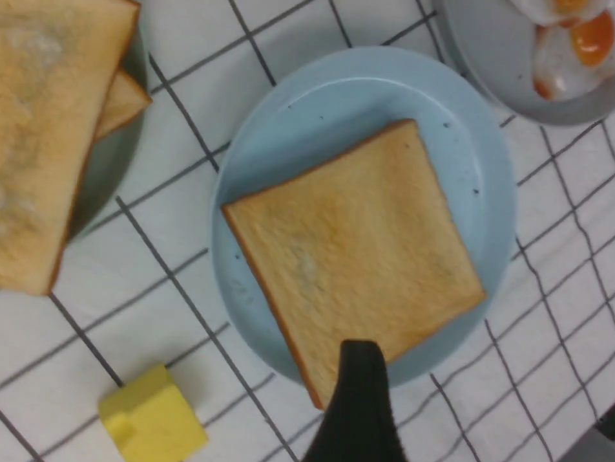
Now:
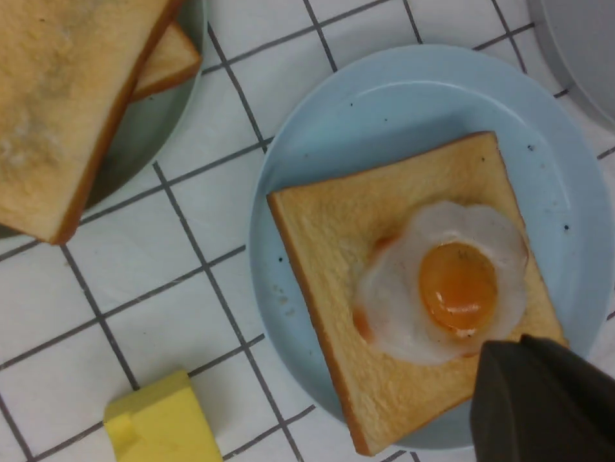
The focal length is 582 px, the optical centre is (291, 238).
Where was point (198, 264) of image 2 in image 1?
[163, 274]
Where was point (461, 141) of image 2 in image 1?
[386, 132]
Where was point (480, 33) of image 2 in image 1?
[399, 21]
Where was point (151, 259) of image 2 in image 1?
[119, 273]
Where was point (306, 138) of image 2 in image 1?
[248, 142]
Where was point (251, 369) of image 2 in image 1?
[219, 353]
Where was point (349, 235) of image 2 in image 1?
[296, 235]
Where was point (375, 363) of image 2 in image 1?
[326, 341]
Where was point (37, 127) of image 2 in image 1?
[12, 199]
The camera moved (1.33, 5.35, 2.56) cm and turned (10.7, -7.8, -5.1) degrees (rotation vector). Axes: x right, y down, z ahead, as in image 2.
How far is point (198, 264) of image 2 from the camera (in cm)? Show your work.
Same point in image 1: (163, 274)
Lens distortion: small
Corrected for the turn = (163, 274) rotated by (-10.7, 7.8, 5.1) degrees = (234, 376)
Shift in y = 376 − 264 = 112 px
Pixels from centre = 376 − 238 = 138 px
Depth = (focal length × move down − pixels from centre × move ahead) / shift = (582 × 5.35 − 138 × 2.56) / 112 = (3113.7 − 353.28) / 112 = 2760.42 / 112 = 24.6 cm
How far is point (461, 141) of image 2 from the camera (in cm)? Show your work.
Same point in image 1: (386, 132)
Lens distortion: small
Corrected for the turn = (386, 132) rotated by (-10.7, 7.8, 5.1) degrees = (472, 253)
Shift in y = 253 − 141 = 112 px
Pixels from centre = 253 − 238 = 15 px
Depth = (focal length × move down − pixels from centre × move ahead) / shift = (582 × 5.35 − 15 × 2.56) / 112 = (3113.7 − 38.4) / 112 = 3075.3 / 112 = 27.5 cm
